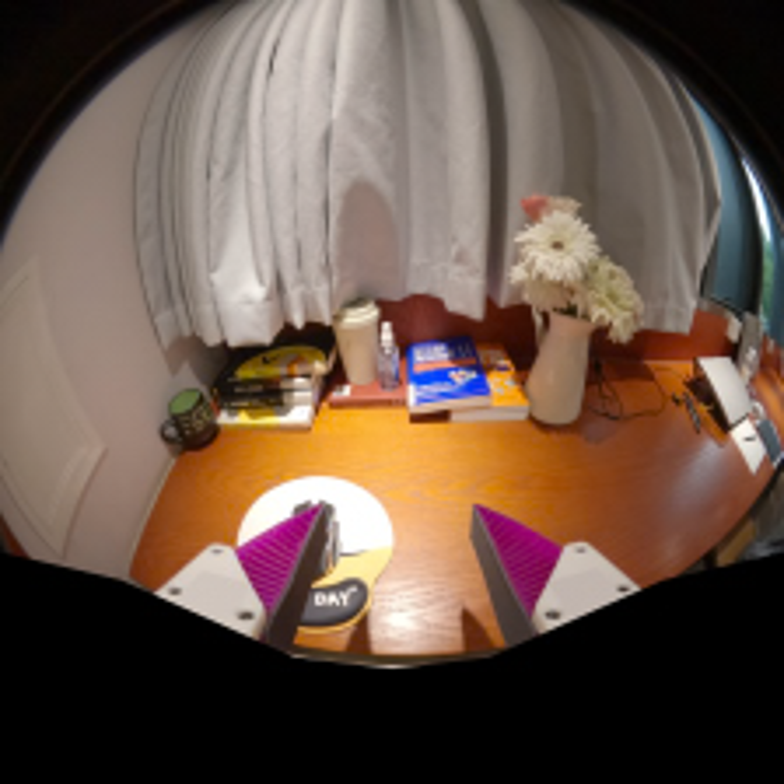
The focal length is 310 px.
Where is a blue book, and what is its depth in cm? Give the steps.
Position in the image: (446, 372)
Edge pixels: (412, 377), (482, 370)
Size in the image = sqrt((482 - 412)^2 + (377 - 370)^2) = 70 px
Real size: about 13.5 cm
Depth = focal length * real size / size in the image = 310 * 13.5 / 70 = 59.8 cm
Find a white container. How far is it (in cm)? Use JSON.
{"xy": [355, 323], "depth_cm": 52.5}
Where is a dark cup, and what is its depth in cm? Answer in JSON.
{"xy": [190, 421], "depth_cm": 48.7}
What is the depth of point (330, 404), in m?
0.613
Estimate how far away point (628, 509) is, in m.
0.352
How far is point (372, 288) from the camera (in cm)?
54.4
